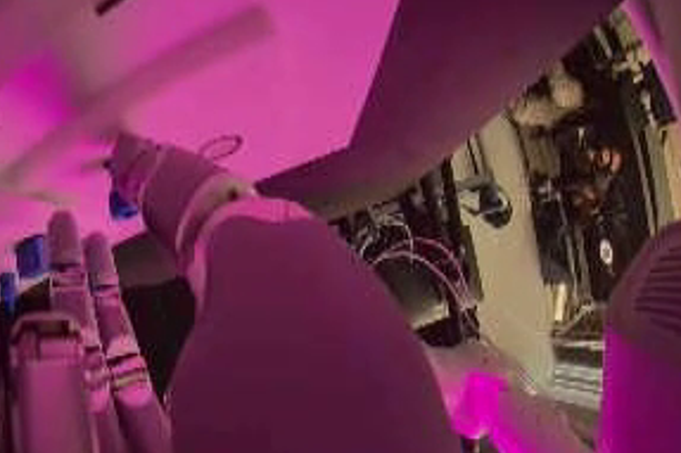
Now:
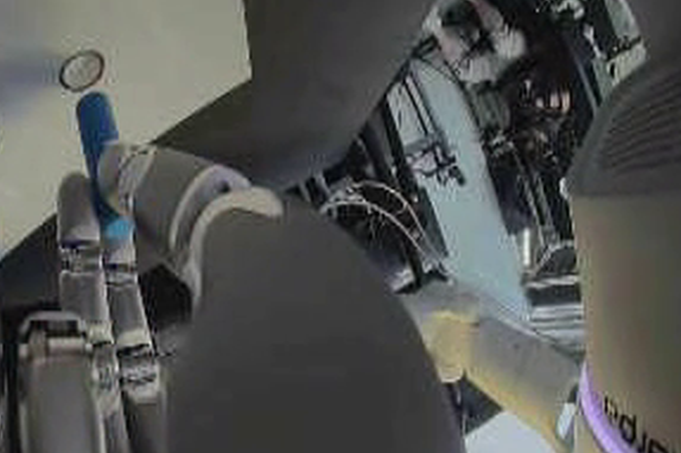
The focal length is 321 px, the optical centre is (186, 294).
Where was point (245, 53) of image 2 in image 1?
[350, 129]
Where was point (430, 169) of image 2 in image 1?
[475, 208]
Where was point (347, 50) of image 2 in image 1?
[432, 127]
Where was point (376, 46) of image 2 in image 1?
[457, 124]
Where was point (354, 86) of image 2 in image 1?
[428, 150]
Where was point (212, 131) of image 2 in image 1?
[288, 179]
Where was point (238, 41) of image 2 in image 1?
[347, 120]
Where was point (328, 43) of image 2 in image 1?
[419, 123]
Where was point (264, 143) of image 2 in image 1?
[335, 187]
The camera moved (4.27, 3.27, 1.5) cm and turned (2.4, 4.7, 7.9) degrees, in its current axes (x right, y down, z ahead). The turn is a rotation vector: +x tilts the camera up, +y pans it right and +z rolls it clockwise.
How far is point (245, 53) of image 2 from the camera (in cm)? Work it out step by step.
In image 1: (350, 129)
Lens distortion: too large to triangulate
Depth ≈ 18.7 cm
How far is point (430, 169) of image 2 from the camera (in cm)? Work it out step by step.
In image 1: (475, 208)
Lens distortion: too large to triangulate
Depth ≈ 140.2 cm
